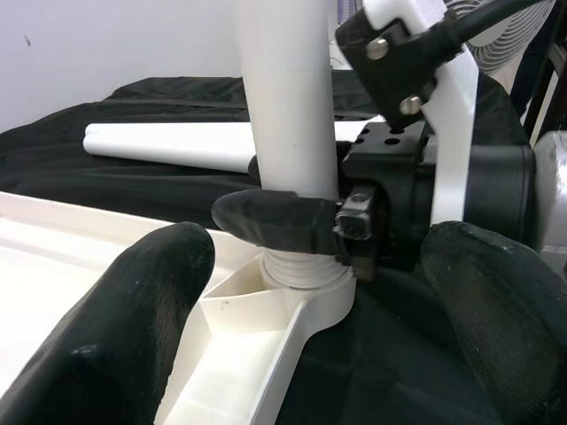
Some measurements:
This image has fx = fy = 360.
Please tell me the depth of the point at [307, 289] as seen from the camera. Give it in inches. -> 7.1
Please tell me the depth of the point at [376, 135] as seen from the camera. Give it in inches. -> 5.6
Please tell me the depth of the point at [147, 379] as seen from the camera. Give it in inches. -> 2.4
